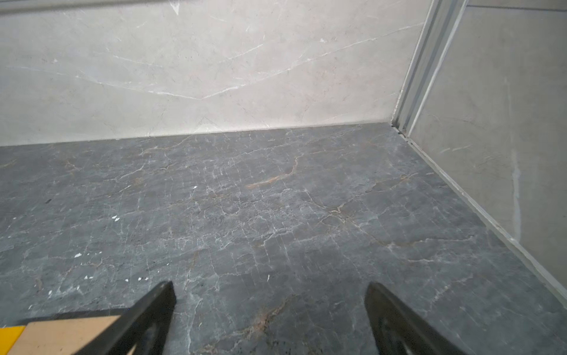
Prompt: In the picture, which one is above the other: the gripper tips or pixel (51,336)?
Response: The gripper tips.

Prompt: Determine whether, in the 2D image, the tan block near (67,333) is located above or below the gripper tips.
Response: Below.

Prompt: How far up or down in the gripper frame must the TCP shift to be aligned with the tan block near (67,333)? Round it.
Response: Down: 10 cm.

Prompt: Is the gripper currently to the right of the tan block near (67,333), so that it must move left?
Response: Yes.

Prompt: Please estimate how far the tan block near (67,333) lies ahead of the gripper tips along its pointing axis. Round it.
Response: Approximately 3 cm.

